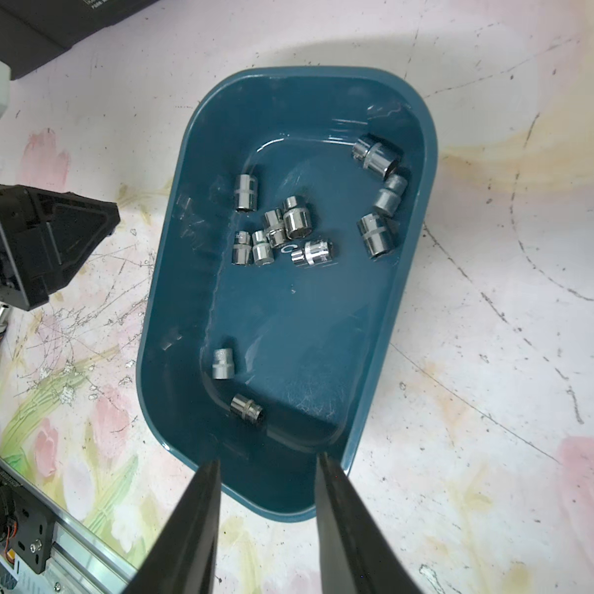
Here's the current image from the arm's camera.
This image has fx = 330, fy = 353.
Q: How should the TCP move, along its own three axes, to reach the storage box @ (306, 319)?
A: Right by 3.2 centimeters / down by 4.5 centimeters / forward by 15.9 centimeters
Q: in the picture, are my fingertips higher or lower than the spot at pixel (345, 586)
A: Higher
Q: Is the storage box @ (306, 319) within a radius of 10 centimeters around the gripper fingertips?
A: No
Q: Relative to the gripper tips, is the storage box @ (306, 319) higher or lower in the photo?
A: Higher
